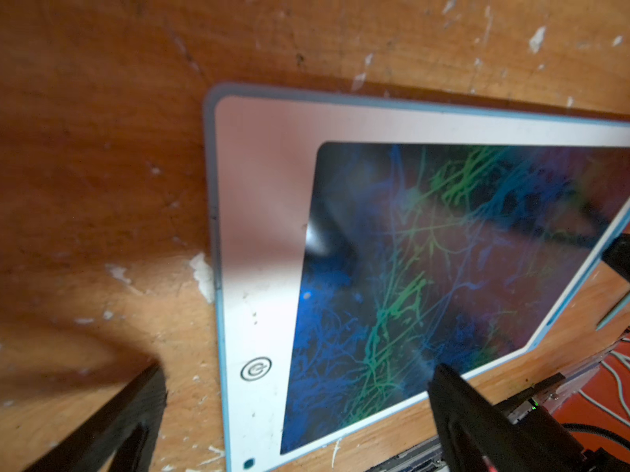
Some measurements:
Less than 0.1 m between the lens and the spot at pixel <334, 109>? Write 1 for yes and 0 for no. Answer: 1
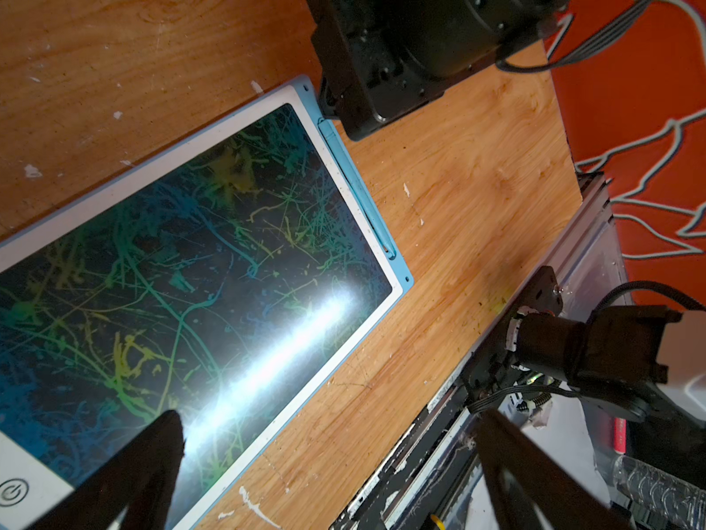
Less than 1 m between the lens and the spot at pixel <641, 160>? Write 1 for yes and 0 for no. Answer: 1
